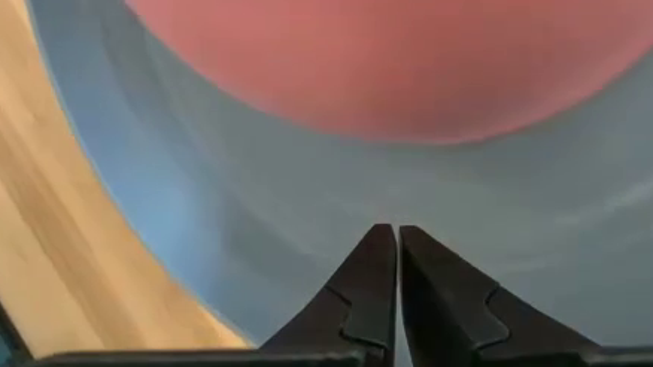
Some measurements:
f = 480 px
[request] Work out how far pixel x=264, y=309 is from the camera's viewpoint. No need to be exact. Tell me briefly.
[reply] Estimated at 0.17 m.
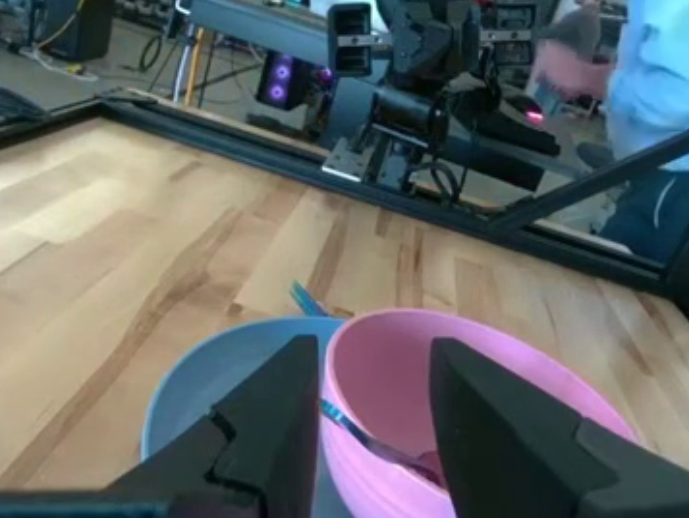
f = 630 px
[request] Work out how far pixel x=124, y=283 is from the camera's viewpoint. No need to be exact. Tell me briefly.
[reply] Estimated at 0.46 m.
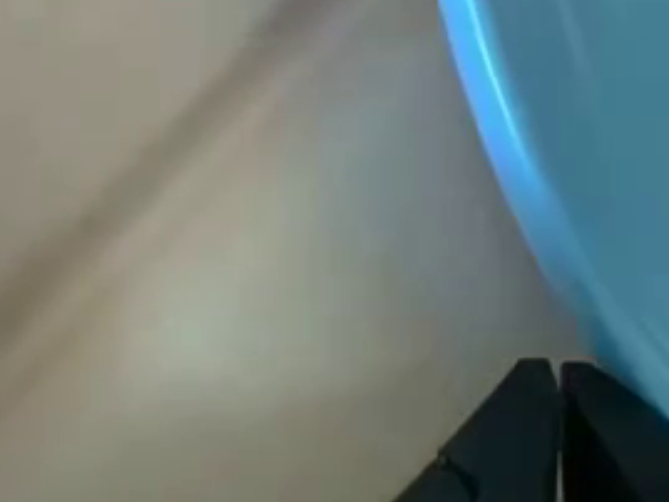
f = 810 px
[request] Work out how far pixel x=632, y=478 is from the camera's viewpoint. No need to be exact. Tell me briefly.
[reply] Estimated at 0.07 m.
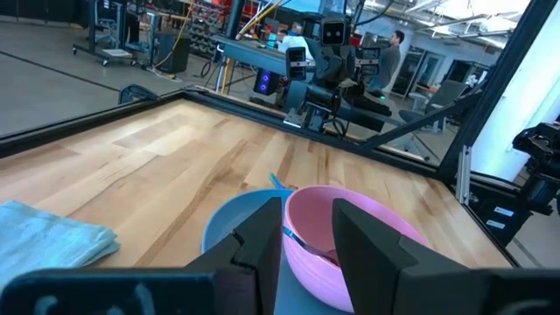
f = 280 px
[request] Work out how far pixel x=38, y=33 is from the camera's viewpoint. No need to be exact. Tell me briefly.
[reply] Estimated at 3.97 m.
